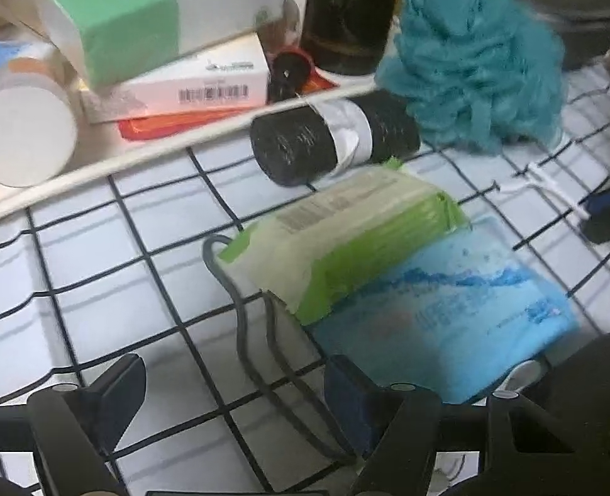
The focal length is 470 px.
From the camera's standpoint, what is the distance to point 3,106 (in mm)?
169

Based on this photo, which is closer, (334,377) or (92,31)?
(334,377)

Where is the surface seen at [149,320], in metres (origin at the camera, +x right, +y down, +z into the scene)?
(-0.064, 0.030, 0.184)

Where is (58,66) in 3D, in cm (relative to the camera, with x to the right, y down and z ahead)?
(-14.3, -11.0, 23.4)

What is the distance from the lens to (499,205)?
26.1 cm

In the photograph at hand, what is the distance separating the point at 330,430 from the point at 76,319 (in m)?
0.113

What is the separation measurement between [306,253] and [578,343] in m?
0.153

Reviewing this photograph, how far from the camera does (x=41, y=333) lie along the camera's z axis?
0.557 ft

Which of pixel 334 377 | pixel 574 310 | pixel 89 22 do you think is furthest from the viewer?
pixel 574 310

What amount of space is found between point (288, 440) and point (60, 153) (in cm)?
16.6

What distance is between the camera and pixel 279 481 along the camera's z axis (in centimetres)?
15.2

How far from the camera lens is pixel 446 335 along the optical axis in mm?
184

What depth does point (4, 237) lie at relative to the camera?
7.62 inches

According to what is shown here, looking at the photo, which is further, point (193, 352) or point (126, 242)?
point (126, 242)

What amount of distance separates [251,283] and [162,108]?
12.3 cm

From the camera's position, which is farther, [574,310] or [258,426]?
[574,310]

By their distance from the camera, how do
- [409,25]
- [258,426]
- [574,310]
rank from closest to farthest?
[258,426]
[574,310]
[409,25]

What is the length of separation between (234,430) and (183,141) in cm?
14.9

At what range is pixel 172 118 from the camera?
0.255 metres

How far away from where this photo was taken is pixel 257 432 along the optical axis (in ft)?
0.536

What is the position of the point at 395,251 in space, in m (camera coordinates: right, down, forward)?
(0.039, 0.001, 0.196)

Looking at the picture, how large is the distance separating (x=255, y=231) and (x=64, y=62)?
16.6 cm

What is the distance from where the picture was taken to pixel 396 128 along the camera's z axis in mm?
249
